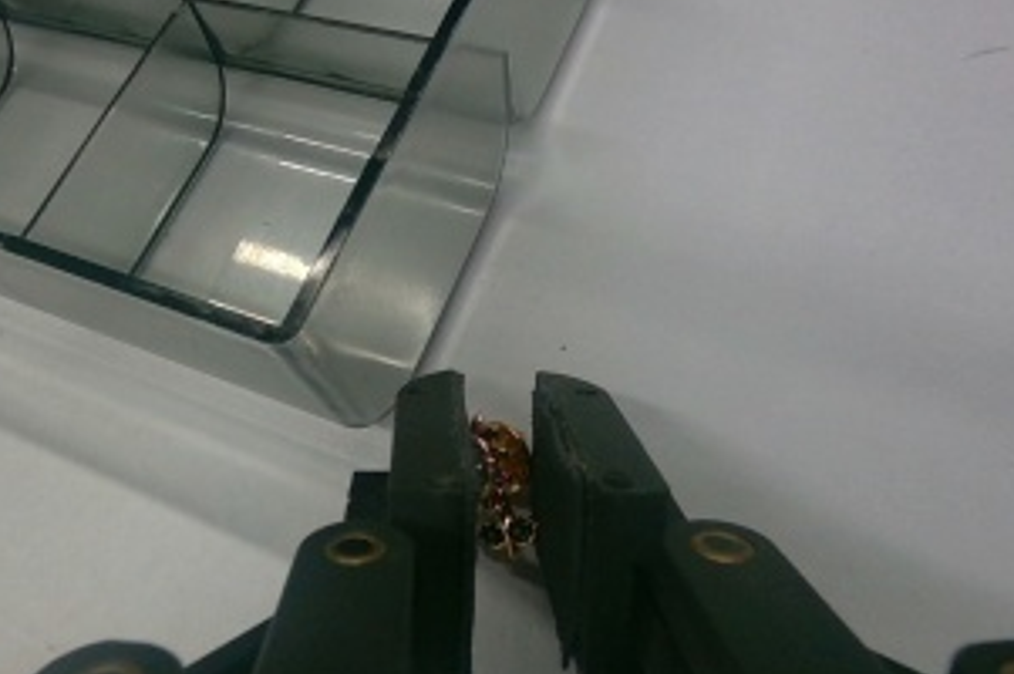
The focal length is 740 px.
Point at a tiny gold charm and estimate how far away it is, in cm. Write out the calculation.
Position in the image: (507, 527)
Endpoints: (500, 421), (509, 562)
Span in pixels = sqrt((509 - 500)^2 + (562 - 421)^2) = 141 px
True span ≈ 1.8 cm
Distance = focal length * true span / span in pixels = 740 * 1.8 / 141 = 9.4 cm
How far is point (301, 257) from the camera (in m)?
0.135
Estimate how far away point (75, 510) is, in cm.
12.5
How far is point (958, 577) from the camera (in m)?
0.099
